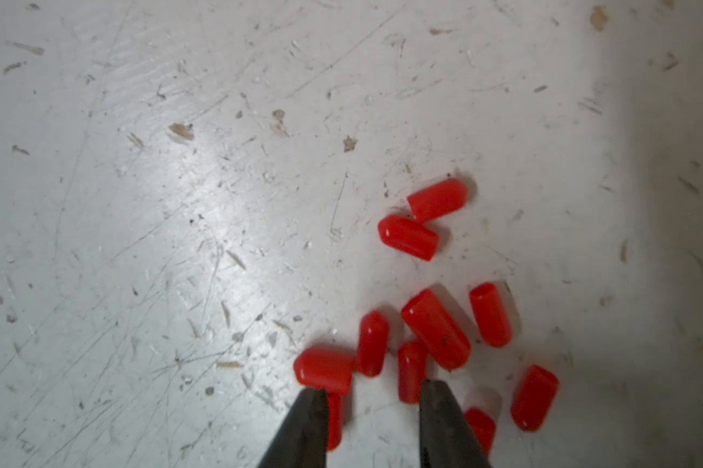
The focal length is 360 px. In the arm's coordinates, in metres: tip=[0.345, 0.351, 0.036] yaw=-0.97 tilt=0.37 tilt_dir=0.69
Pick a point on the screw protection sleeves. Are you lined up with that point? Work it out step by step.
Screw protection sleeves: pixel (436, 327)
Spot straight below the gripper: (367, 363)
Error right in the picture ≈ 0.020 m
Error up in the picture ≈ 0.014 m
Picture right, in the arm's axes = (cos(yaw), sin(yaw)) = (cos(-0.97), sin(-0.97)) = (0.565, -0.825)
Picture up, in the arm's axes = (-sin(yaw), cos(yaw)) = (0.825, 0.565)
Move = error right * picture right + error up * picture up = 0.020 * (0.565, -0.825) + 0.014 * (0.825, 0.565) = (0.023, -0.009) m
Target = tip + move = (0.345, 0.351) + (0.023, -0.009) = (0.368, 0.342) m
Length of the move = sqrt(0.023^2 + (-0.009)^2) = 0.025 m
Lined up (within 0.02 m)? 0.025 >= 0.02, so no
